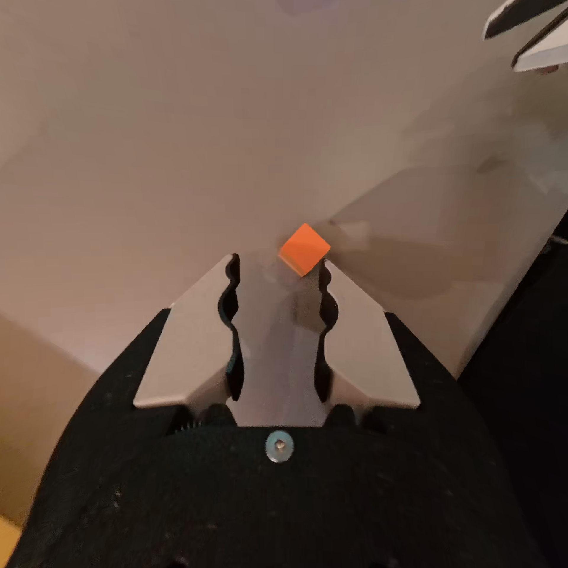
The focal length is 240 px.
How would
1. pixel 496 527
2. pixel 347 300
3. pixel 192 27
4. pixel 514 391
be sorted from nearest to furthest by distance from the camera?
pixel 496 527
pixel 347 300
pixel 514 391
pixel 192 27

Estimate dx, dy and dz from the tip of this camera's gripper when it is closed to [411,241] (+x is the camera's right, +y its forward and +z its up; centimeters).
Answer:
(10.6, 4.4, 2.1)

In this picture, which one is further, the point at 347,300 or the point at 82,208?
the point at 82,208

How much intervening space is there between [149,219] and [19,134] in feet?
0.36

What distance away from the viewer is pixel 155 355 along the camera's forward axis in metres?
0.07

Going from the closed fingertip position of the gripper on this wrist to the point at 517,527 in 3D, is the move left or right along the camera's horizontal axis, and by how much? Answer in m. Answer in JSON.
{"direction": "right", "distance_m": 0.042}

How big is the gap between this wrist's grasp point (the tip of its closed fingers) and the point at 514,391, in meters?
0.18

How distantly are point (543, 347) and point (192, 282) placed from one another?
25.7 centimetres

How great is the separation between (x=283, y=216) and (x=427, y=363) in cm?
14.6

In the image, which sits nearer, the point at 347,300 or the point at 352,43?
the point at 347,300

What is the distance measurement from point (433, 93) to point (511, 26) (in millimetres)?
129

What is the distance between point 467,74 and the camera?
0.691ft

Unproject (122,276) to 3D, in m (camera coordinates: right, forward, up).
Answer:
(-0.118, 0.175, 0.006)

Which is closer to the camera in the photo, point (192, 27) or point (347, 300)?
point (347, 300)

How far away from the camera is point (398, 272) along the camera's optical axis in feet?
0.64

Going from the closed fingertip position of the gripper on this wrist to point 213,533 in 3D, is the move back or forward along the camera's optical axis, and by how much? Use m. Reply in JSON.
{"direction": "back", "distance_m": 0.113}

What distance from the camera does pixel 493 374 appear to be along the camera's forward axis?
0.18m

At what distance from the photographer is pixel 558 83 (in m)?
0.22

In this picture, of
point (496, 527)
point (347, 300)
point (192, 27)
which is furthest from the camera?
point (192, 27)

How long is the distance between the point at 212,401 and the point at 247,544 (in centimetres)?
3.3

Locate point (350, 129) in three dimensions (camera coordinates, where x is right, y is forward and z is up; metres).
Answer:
(0.055, 0.198, 0.128)

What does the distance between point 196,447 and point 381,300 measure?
172 mm

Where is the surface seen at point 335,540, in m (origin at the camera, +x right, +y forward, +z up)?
(0.008, 0.039, -0.042)

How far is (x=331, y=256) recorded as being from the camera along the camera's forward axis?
0.624 ft

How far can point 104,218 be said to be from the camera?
17.6 centimetres

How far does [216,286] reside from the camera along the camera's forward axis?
106 millimetres

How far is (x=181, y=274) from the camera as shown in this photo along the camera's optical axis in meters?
0.18
